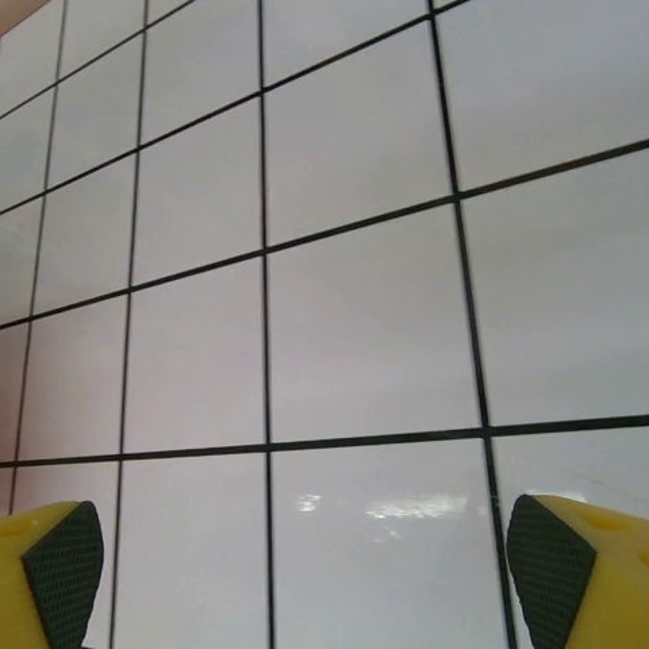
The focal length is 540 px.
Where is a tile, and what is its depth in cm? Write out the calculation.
Position in the image: (354, 135)
Edge pixels: (268, 157), (438, 108)
Size in pixels = sqrt((438 - 268)^2 + (157 - 108)^2) = 177 px
Actual size: about 9.3 cm
Distance = focal length * actual size / size in pixels = 540 * 9.3 / 177 = 28.4 cm
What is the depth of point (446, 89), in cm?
24.5
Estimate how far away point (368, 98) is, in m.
0.267
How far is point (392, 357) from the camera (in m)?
0.230
